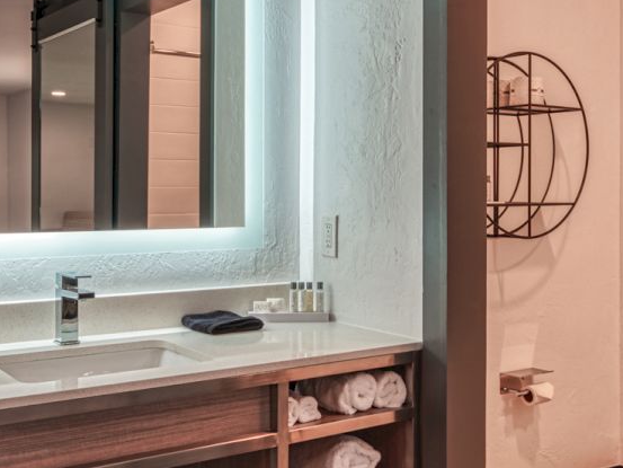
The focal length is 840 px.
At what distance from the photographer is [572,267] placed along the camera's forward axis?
3329 millimetres

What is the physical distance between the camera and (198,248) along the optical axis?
2.46 meters

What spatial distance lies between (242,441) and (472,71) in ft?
3.49

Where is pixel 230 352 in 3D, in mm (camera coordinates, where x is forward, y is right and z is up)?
(2038, -198, -284)

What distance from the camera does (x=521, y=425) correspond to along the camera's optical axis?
318 centimetres

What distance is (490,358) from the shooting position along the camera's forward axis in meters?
3.08

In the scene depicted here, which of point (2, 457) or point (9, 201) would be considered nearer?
point (2, 457)

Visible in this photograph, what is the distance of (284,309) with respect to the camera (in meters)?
2.53

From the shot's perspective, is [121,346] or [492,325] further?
[492,325]

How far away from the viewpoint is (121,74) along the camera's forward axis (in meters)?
2.31

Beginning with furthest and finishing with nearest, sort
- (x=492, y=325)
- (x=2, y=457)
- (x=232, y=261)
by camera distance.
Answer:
1. (x=492, y=325)
2. (x=232, y=261)
3. (x=2, y=457)

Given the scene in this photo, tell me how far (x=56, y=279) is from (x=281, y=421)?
693 mm

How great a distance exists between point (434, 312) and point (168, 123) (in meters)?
0.93

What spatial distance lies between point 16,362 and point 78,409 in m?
0.42

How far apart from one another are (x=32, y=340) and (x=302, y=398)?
71cm

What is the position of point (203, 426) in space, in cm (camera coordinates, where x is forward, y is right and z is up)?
(186, -24, -42)

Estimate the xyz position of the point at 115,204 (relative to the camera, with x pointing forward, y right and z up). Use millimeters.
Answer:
(2310, -548, 83)

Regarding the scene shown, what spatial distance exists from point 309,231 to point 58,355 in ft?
2.93

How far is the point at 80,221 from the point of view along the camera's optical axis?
2.24 meters

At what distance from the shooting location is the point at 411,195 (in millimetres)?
2209

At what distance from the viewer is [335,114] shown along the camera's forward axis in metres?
2.49

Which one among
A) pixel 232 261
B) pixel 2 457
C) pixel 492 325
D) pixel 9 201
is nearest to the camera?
pixel 2 457

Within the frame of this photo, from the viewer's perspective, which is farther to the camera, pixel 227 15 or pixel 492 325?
pixel 492 325
